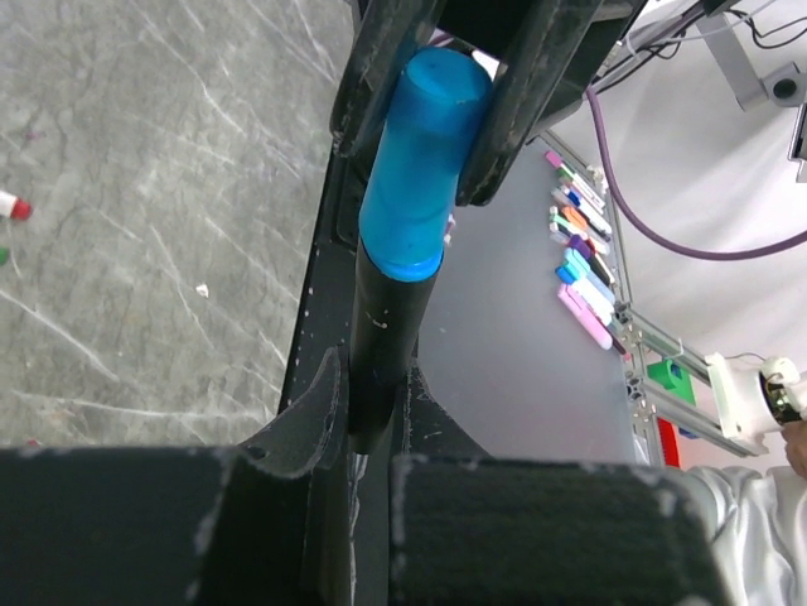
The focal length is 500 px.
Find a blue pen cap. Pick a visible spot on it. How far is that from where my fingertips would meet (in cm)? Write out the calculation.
Where the fingertips would meet: at (382, 365), depth ≈ 14.9 cm
Blue pen cap: at (438, 106), depth ≈ 6.9 cm
Forward = object depth - fingertip depth = 6.9 - 14.9 = -8.0 cm
Right of the fingertips ≈ 1.1 cm
Down from the fingertips ≈ -4.6 cm
Straight-line distance = √(forward² + right² + down²) = √((-8.0)² + 1.1² + (-4.6)²) = 9.3 cm
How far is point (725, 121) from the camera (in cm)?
86.4
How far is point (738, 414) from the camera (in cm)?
82.2
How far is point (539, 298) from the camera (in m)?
0.62
